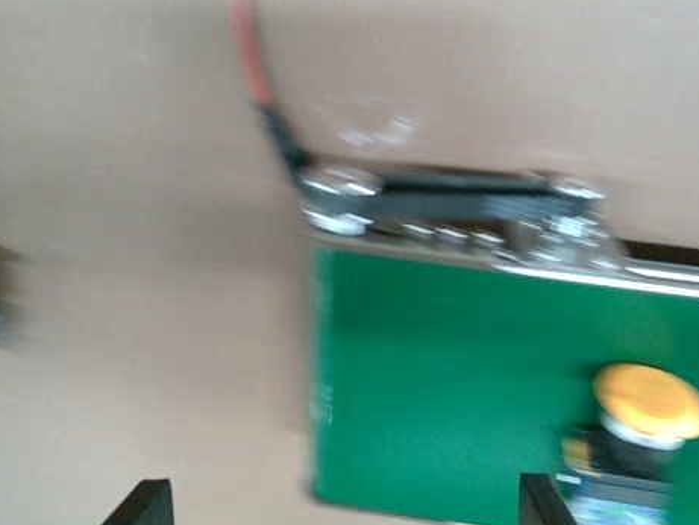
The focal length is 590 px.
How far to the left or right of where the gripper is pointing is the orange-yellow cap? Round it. Around 12 centimetres right.
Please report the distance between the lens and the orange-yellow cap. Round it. I'd say 25 centimetres.
